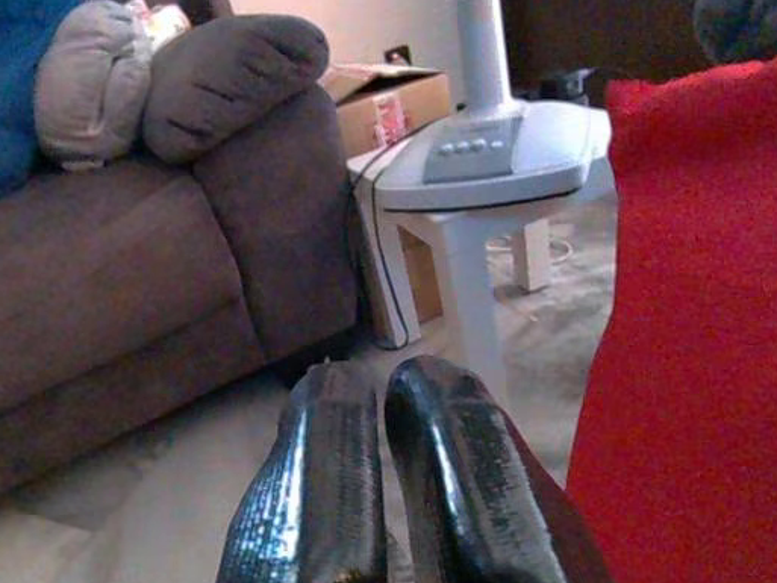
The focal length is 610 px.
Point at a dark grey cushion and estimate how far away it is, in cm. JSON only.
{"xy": [234, 68], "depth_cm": 78.8}
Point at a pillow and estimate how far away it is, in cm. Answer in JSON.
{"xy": [96, 65], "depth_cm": 83.3}
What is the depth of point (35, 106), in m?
0.843
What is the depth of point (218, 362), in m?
0.961
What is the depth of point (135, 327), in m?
0.859
